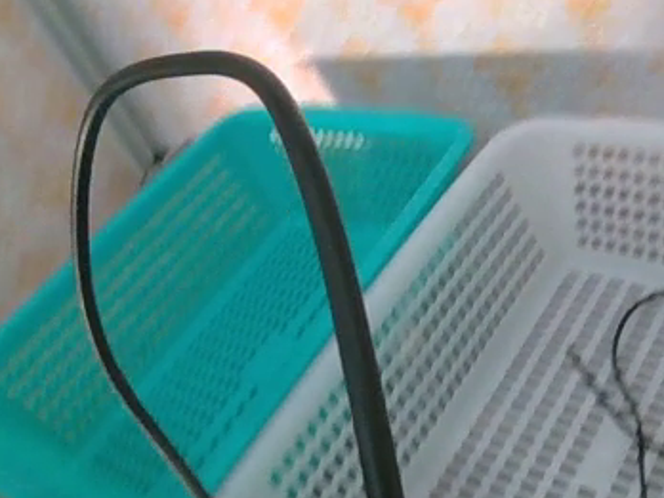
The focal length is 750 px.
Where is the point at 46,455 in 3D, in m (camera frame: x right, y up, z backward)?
(-0.201, -0.147, -0.552)

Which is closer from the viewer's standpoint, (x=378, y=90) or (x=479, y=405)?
(x=479, y=405)

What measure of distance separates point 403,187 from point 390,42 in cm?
13.3

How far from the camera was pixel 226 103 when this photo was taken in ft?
2.68

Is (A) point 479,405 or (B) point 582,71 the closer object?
(A) point 479,405

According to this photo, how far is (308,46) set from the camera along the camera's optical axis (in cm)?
68.5

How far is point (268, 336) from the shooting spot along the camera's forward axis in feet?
1.94

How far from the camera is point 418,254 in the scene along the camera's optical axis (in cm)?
44.7

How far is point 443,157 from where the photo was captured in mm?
537

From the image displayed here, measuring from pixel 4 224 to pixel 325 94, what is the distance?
37.8 centimetres

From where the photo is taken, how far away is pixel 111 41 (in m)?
0.85

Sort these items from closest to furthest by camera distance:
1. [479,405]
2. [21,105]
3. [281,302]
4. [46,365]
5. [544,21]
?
1. [479,405]
2. [544,21]
3. [46,365]
4. [281,302]
5. [21,105]

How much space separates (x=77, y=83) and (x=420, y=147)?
1.600 feet

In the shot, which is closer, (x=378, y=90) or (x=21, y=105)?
(x=378, y=90)

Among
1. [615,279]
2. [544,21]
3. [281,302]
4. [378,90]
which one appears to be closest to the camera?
[615,279]

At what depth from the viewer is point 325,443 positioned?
407 millimetres

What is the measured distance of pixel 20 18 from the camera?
2.670ft

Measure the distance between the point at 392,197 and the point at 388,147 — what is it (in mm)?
44

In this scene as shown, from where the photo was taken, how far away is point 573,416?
43.5 centimetres

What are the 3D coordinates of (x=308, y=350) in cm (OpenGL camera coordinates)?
(-1.2, -5.5, -41.1)

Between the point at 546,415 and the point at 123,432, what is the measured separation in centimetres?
31.8

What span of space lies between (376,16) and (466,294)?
26.7 cm

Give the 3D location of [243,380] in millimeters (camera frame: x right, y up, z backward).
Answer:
(-65, -98, -566)
